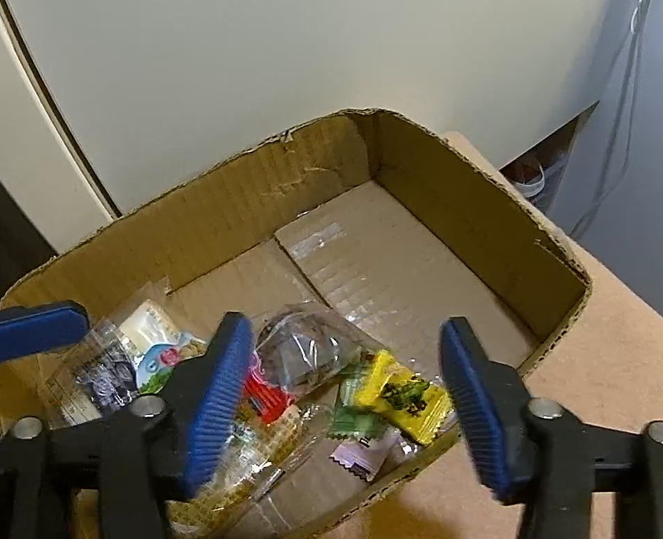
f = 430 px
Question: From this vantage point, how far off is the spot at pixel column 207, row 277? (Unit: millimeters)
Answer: 250mm

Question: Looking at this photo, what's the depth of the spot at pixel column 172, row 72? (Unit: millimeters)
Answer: 181mm

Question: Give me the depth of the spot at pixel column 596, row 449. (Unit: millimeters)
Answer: 68mm

